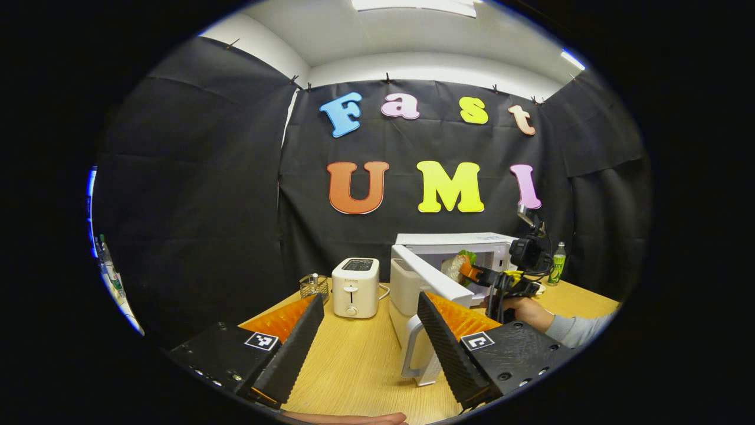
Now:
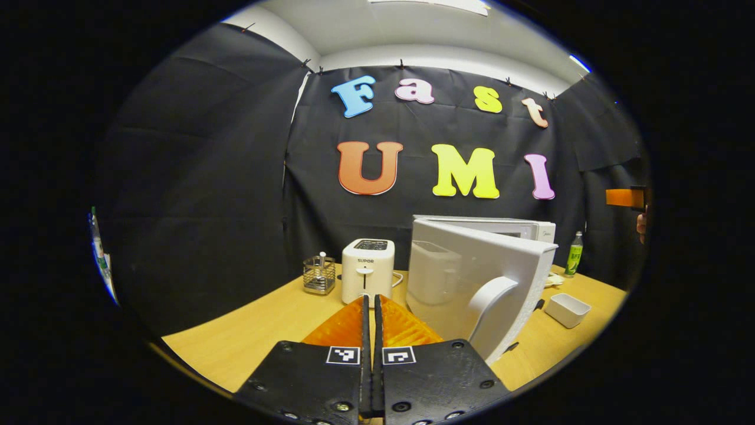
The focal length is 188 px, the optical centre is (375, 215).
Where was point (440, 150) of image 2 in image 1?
[425, 167]
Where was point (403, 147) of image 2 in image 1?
[389, 166]
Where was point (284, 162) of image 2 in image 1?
[278, 183]
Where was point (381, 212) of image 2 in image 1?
[370, 230]
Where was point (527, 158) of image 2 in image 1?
[513, 169]
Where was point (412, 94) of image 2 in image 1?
[398, 110]
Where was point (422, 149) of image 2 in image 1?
[408, 166]
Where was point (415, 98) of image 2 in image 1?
[401, 114]
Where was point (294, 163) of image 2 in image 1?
[286, 184]
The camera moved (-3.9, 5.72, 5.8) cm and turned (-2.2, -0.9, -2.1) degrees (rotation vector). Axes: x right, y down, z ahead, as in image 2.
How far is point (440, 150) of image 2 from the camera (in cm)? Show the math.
In image 1: (425, 167)
Lens distortion: too large to triangulate
Estimated depth ≈ 82.1 cm
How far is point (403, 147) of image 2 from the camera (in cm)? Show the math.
In image 1: (389, 166)
Lens distortion: too large to triangulate
Estimated depth ≈ 84.1 cm
